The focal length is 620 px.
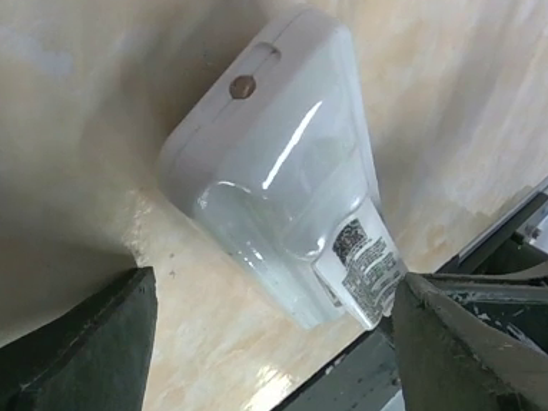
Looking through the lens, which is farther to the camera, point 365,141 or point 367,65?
point 367,65

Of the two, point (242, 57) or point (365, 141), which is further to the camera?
point (365, 141)

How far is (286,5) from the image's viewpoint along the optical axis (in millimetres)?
141

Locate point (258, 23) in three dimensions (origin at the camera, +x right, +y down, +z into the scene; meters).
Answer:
(-0.004, -0.040, 0.138)

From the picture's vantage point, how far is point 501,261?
1.499 feet

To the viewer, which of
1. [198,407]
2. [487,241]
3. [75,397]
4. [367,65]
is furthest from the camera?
[487,241]

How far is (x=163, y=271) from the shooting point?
0.515ft

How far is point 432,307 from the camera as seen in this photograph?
0.117 meters

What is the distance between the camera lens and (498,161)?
37.3 cm

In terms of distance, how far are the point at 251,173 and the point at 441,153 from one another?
7.01 inches

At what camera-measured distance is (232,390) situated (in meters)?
0.231

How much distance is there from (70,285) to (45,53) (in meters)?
0.054

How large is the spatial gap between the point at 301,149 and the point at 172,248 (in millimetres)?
45

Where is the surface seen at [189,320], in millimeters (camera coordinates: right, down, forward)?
(-25, 33, 180)

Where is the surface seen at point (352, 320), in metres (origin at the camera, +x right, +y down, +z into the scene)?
(0.039, 0.057, 0.307)

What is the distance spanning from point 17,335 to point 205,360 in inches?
3.28

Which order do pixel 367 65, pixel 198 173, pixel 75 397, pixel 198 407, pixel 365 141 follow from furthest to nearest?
1. pixel 198 407
2. pixel 367 65
3. pixel 365 141
4. pixel 198 173
5. pixel 75 397

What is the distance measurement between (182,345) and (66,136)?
0.300 feet

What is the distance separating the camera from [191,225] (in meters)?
0.156

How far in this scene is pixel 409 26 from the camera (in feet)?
0.641

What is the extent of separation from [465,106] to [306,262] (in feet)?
0.502

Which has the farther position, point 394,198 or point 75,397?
point 394,198

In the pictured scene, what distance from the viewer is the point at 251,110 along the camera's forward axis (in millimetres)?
121
